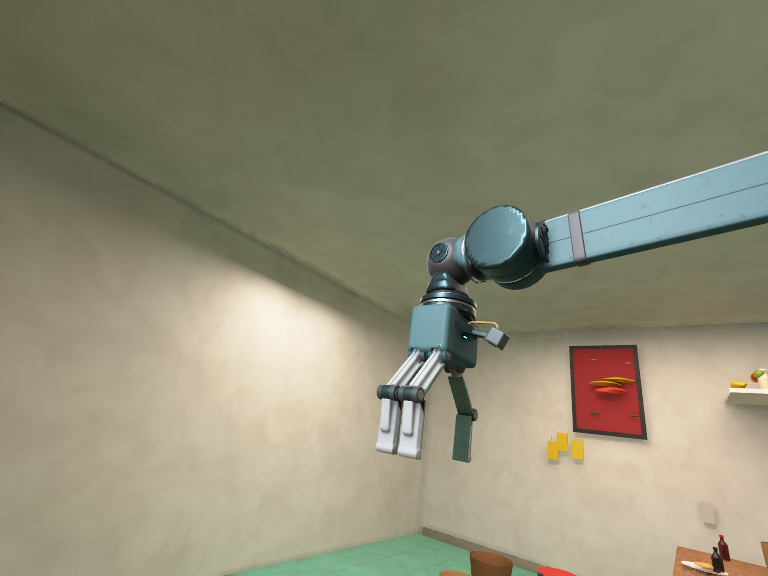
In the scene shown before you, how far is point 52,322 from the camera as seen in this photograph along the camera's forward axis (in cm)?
255.3

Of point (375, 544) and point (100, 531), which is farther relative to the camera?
point (375, 544)

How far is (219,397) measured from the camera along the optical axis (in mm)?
3422

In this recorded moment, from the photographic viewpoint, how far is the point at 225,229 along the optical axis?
12.029 ft

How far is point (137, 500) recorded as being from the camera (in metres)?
2.824

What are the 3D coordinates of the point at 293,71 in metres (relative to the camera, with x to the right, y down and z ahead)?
(-0.482, -1.152, 1.947)

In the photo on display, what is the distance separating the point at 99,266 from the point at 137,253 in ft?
0.941

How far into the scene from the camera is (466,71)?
1.815 metres

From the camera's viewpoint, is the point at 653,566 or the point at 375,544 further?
the point at 375,544

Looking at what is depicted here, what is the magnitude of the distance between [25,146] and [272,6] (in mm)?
2204

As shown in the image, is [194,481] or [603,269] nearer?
[194,481]

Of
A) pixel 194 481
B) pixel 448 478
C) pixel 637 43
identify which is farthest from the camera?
pixel 448 478

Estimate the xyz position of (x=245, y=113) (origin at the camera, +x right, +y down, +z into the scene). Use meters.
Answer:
(-0.859, -1.083, 2.270)

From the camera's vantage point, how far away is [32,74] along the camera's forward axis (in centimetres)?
221.0

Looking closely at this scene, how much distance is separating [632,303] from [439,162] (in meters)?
3.161

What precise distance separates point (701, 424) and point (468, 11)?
4.969 meters

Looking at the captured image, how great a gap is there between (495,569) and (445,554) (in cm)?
135.2

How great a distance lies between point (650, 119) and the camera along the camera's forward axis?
1926mm

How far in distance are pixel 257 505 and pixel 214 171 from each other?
3.139 meters

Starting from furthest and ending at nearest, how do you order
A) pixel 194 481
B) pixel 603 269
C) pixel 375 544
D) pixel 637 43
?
pixel 375 544 > pixel 603 269 > pixel 194 481 > pixel 637 43

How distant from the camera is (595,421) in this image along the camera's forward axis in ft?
15.428

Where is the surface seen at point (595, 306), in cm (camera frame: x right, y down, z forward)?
(253.5, 22.2, 438.6)

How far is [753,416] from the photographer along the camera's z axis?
12.903ft
